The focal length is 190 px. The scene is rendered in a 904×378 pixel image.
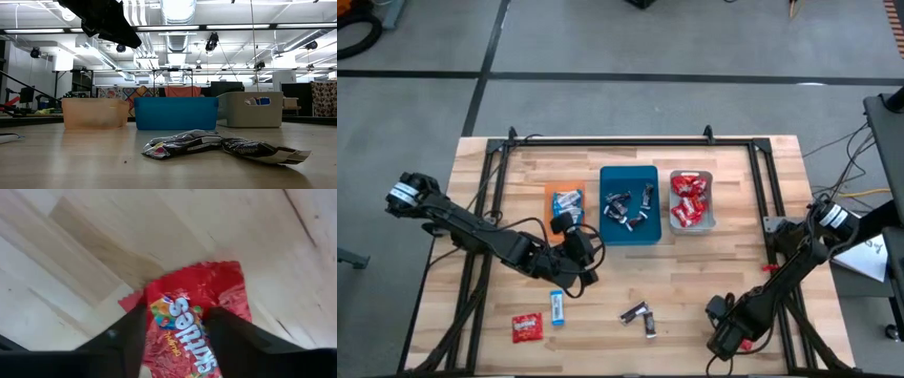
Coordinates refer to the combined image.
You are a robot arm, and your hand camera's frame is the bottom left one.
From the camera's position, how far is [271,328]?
0.121 meters

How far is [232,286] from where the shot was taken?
10.3 centimetres

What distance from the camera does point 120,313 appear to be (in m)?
0.114

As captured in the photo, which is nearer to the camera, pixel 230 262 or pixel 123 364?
pixel 123 364

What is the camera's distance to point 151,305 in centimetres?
10.5

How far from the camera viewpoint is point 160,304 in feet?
0.343

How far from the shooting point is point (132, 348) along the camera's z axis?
6.9cm

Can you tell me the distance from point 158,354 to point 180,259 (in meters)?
0.057

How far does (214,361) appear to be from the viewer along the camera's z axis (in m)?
0.113

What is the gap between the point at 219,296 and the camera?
10.4 cm

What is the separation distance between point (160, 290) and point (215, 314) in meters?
0.031

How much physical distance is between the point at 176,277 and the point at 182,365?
0.053 metres

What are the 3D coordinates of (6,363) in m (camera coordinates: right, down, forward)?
(-0.029, 0.015, 0.033)

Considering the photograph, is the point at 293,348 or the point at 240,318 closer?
the point at 293,348

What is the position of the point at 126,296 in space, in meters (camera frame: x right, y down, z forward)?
(-0.024, 0.007, 0.108)

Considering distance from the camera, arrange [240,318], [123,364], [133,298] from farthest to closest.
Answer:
[133,298], [240,318], [123,364]
